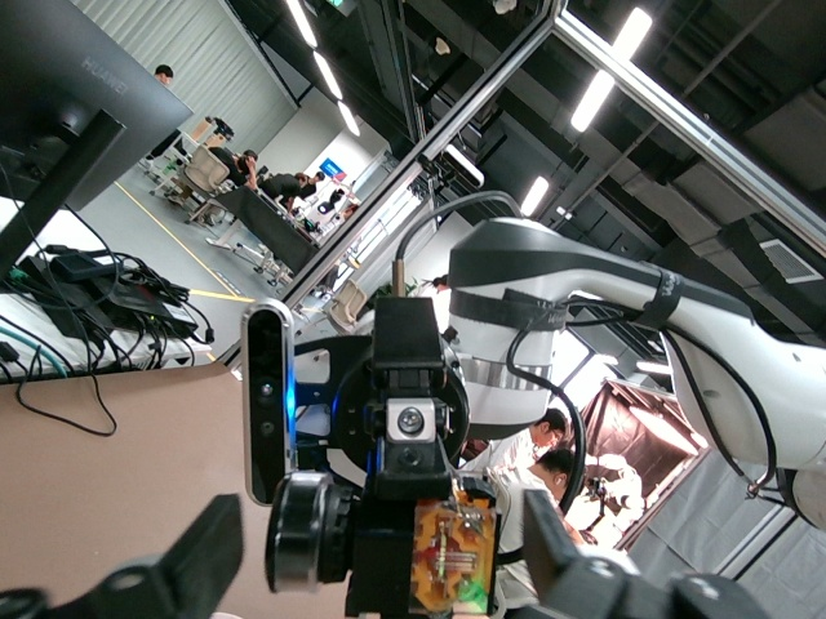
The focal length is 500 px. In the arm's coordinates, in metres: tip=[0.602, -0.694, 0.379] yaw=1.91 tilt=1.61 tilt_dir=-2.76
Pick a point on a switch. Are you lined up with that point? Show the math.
Switch: pixel (452, 562)
Spot straight below the gripper: (385, 504)
Gap right in the picture ≈ 0.029 m
Gap up in the picture ≈ -0.001 m
Picture right, in the arm's axes = (cos(yaw), sin(yaw)) = (cos(1.91), sin(1.91)) = (-0.333, 0.943)
Picture up, in the arm's axes = (-sin(yaw), cos(yaw)) = (-0.943, -0.333)
Move = gap right × picture right + gap up × picture up = 0.029 × (-0.333, 0.943) + (-0.001) × (-0.943, -0.333) = (-0.009, 0.028) m
Target = tip + move = (0.602, -0.694) + (-0.009, 0.028) = (0.593, -0.666) m
Length of the move = √((-0.009)² + 0.028²) = 0.029 m
Lined up (within 0.02 m)? 0.029 ≥ 0.02, so no
